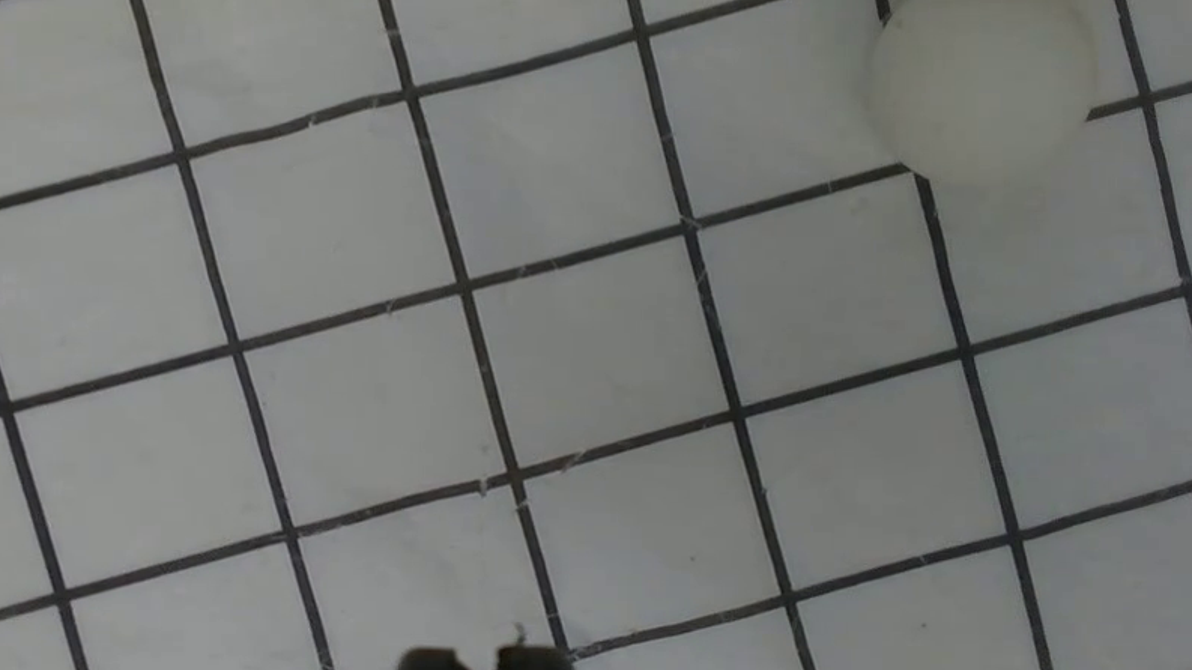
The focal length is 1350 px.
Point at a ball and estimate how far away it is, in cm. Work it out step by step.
Position in the image: (986, 50)
Edge pixels: (907, 2), (1056, 152)
Size in pixels = sqrt((1056 - 907)**2 + (152 - 2)**2) = 211 px
Physical size ~ 3.9 cm
Depth = focal length * physical size / size in pixels = 1350 * 3.9 / 211 = 25.0 cm
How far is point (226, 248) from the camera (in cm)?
27.1
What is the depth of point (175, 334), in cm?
27.2
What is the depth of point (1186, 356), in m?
0.279
